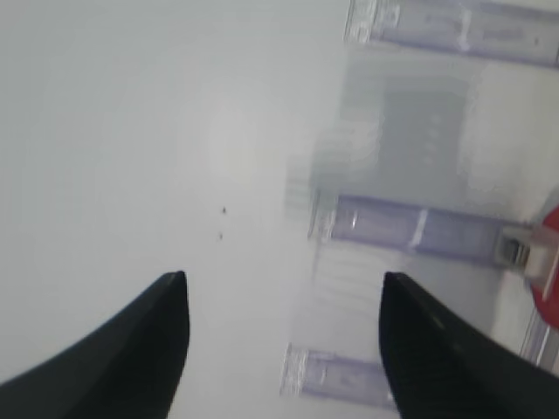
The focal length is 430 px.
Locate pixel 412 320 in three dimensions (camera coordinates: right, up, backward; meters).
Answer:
(0.029, -0.028, -0.093)

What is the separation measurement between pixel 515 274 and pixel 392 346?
0.236 m

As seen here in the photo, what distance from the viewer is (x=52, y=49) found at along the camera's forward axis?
0.301 metres

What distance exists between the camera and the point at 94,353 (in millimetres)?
77

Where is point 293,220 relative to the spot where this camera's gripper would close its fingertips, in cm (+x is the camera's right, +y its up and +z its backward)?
(0.8, 0.6, -18.5)

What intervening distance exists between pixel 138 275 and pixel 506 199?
267 millimetres

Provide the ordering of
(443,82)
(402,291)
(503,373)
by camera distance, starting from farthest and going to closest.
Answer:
(443,82), (402,291), (503,373)

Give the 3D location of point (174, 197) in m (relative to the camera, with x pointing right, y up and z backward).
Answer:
(-0.077, -0.006, -0.311)

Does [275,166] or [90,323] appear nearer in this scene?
[275,166]

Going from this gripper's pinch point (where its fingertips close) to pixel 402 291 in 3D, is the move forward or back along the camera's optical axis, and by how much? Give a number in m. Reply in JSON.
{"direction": "back", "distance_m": 0.019}

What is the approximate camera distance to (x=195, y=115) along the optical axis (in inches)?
11.81

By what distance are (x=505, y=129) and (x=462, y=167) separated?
0.116ft

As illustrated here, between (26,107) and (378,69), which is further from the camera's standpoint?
(26,107)

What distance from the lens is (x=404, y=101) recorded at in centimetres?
28.6

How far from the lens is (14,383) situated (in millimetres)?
68

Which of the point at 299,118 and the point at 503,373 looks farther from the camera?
the point at 299,118

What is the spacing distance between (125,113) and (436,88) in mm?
213

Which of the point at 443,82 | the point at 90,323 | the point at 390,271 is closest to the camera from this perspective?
the point at 443,82

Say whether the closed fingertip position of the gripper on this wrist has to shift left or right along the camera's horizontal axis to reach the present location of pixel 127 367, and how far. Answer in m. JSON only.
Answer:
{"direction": "left", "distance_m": 0.029}

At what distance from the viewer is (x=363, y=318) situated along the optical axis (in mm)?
313

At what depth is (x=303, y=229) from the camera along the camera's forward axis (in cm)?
30.6

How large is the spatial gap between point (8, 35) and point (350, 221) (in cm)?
27.4

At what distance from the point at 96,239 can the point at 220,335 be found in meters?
0.118

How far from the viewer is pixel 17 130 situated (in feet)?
1.027

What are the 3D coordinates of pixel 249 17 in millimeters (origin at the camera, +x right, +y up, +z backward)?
(-21, 115, -286)

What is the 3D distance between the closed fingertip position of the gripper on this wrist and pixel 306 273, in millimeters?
194

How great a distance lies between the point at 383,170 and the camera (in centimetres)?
29.5
